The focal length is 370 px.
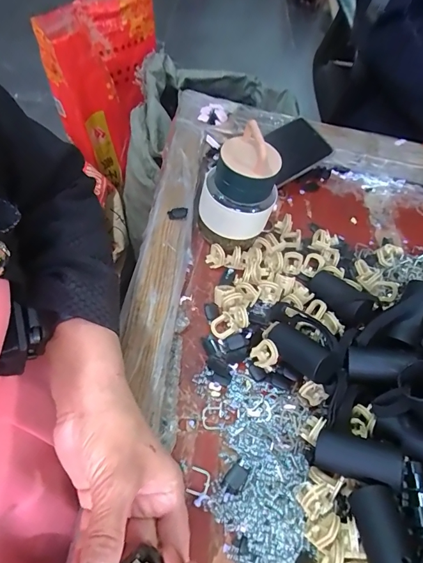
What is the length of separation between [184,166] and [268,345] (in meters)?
0.255

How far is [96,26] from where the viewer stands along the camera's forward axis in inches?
34.90

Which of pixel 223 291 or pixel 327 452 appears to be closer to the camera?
pixel 327 452

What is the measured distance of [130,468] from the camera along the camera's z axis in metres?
0.209

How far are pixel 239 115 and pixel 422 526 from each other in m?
0.519

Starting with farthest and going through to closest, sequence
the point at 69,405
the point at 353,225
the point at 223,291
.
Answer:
the point at 353,225 → the point at 223,291 → the point at 69,405

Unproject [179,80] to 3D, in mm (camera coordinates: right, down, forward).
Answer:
(-78, -485, 897)

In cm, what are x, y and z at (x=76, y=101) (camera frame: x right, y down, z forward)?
(-30.7, -40.8, 84.6)

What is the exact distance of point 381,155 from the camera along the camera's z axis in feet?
1.758

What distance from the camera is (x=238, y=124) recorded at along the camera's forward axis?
0.535 m

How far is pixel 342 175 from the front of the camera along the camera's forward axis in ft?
1.797

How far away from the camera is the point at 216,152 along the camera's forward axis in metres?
0.517

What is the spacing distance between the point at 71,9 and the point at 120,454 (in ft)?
3.181

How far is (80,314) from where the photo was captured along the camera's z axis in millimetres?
247

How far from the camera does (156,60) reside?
0.858m

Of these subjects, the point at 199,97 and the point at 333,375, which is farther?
the point at 199,97

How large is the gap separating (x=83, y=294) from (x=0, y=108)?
0.131m

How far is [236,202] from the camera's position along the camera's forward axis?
373 millimetres

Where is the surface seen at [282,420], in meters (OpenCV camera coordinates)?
(0.063, 0.122, 0.327)

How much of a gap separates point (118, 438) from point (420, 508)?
21.6 cm

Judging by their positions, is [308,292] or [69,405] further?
[308,292]

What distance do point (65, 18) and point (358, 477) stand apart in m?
1.027

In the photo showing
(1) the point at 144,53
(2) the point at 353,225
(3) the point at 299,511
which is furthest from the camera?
(1) the point at 144,53
